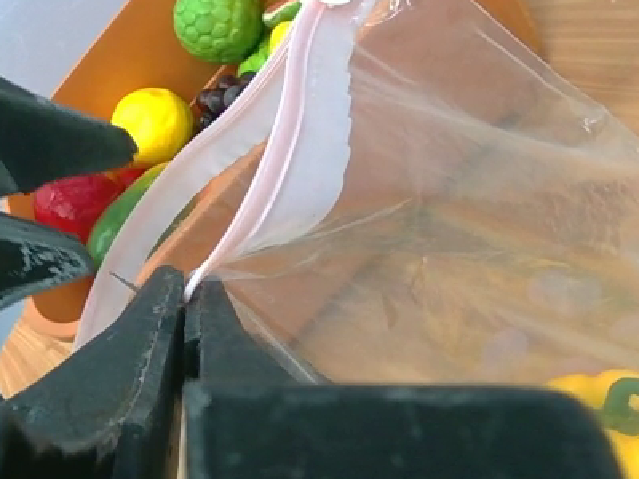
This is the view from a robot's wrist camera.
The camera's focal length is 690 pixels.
1. How much farther away does the spot at pixel (29, 371) sit than the spot at pixel (119, 417) in centimetres? Round it.
about 64 centimetres
2. Camera-to-spot at pixel (96, 427) range in centimetres? Round it.
about 7 centimetres
3. Does the camera see the spot at pixel (18, 109) from a shorter distance than the spot at pixel (237, 369)? Write 1 for yes and 0 for no.
0
